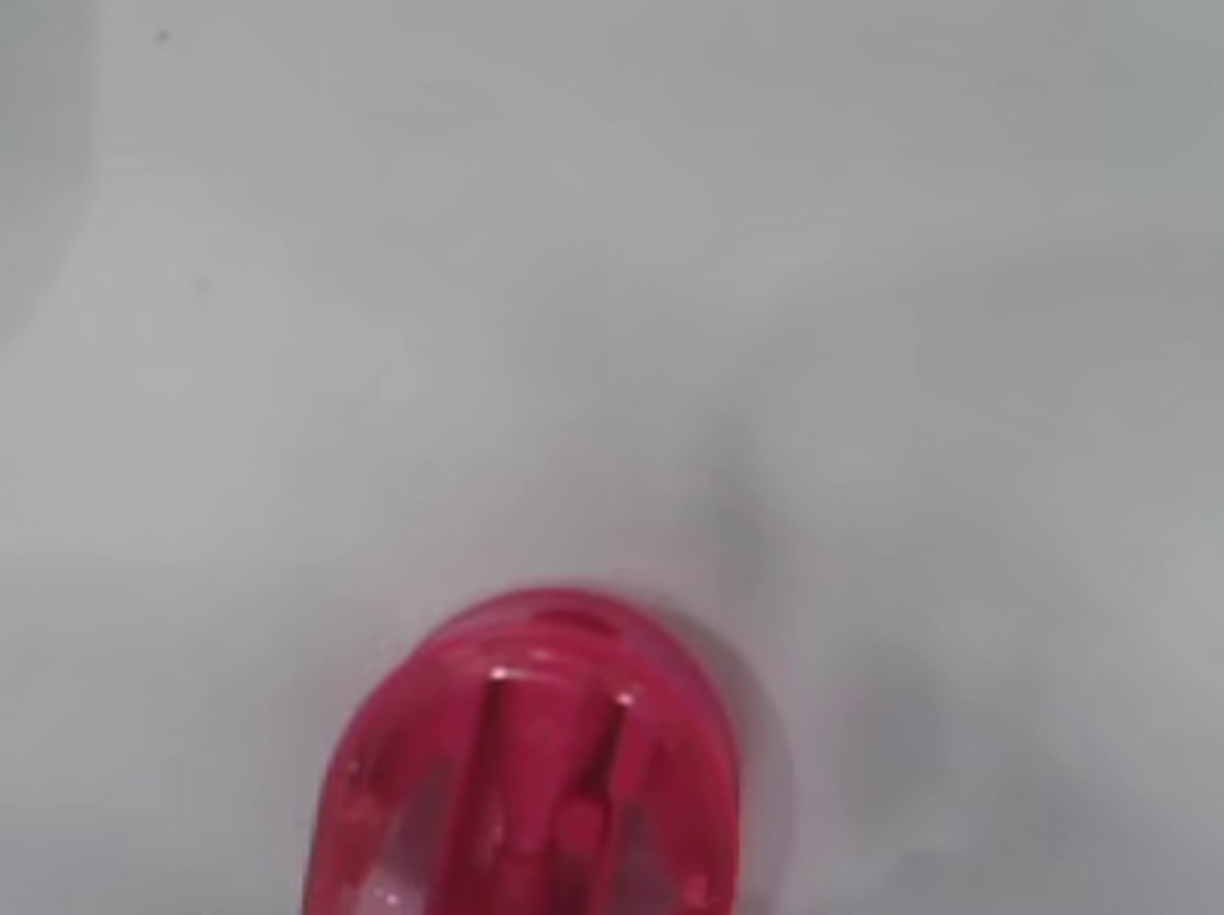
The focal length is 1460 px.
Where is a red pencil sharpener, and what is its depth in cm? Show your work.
Pixel: (525, 853)
Endpoints: (326, 780), (734, 861)
Size in the image = sqrt((734 - 326)^2 + (861 - 780)^2) = 416 px
Physical size: about 3.6 cm
Distance from the camera = focal length * physical size / size in the image = 1460 * 3.6 / 416 = 12.6 cm
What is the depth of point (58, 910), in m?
0.15
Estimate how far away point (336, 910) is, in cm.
12.9
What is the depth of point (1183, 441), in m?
0.12
